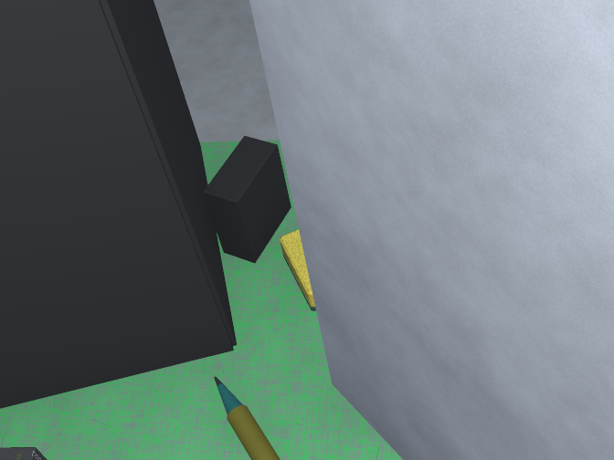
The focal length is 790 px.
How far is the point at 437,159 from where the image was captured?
0.31 m

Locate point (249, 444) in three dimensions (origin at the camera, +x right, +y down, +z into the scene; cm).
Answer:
(-4.3, 16.4, 60.0)

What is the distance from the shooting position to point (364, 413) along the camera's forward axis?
0.61 m

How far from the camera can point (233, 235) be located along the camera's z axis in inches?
27.95

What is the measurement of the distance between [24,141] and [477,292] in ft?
0.92

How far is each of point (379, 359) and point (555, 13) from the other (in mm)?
324

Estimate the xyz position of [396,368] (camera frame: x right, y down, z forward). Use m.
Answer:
(0.055, 0.085, 0.487)

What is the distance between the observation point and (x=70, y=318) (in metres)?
0.60

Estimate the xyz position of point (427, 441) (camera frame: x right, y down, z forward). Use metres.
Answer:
(0.079, 0.139, 0.521)

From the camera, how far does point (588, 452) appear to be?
0.34 meters

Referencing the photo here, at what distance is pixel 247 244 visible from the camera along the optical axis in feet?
2.33

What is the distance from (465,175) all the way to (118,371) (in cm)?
44.9

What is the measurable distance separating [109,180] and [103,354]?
198 mm

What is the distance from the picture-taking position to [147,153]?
0.49 meters

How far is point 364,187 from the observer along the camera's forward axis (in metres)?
0.38

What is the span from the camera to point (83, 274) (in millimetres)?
560

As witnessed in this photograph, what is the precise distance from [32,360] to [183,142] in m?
0.21
